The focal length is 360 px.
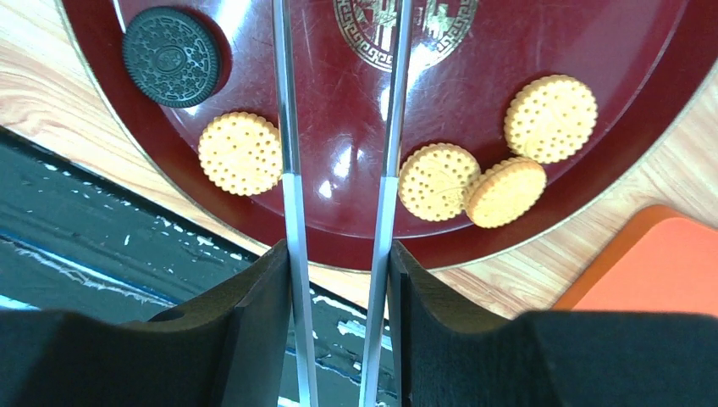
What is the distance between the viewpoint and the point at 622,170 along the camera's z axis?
0.656ft

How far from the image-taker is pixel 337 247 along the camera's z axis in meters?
0.231

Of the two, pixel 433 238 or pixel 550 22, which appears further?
pixel 433 238

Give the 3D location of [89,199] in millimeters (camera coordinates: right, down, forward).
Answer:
(-166, -1, 225)

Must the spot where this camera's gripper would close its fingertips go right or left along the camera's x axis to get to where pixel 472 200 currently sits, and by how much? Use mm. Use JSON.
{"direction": "right", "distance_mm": 71}

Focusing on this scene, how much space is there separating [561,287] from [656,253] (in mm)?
66

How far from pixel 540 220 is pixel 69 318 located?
9.10 inches

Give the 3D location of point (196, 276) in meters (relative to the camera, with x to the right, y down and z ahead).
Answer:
(-0.112, 0.054, 0.257)

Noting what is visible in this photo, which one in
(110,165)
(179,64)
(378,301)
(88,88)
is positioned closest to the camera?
(378,301)

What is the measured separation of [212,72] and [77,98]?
0.084 metres

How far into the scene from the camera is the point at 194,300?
86 mm

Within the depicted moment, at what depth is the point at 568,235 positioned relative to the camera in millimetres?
250

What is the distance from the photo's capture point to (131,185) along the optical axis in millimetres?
221

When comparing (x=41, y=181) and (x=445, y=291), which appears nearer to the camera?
(x=445, y=291)

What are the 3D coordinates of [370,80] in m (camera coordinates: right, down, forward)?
(0.008, -0.064, 0.193)

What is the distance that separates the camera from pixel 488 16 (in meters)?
0.181

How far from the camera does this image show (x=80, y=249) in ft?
0.790

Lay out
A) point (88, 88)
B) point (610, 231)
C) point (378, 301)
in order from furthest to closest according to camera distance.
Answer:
1. point (610, 231)
2. point (88, 88)
3. point (378, 301)

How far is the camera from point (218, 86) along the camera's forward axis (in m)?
0.189

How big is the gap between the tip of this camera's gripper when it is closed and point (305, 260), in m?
0.021

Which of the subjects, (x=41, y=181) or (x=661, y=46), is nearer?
(x=661, y=46)

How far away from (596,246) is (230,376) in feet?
0.886

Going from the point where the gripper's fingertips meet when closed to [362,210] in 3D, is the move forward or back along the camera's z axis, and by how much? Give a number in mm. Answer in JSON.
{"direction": "forward", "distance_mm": 82}

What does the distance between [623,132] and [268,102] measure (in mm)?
199

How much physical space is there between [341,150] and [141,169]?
12.1 cm

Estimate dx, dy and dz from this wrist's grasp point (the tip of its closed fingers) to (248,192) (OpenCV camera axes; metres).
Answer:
(-0.056, -0.024, 0.060)

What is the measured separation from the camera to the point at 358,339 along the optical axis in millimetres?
293
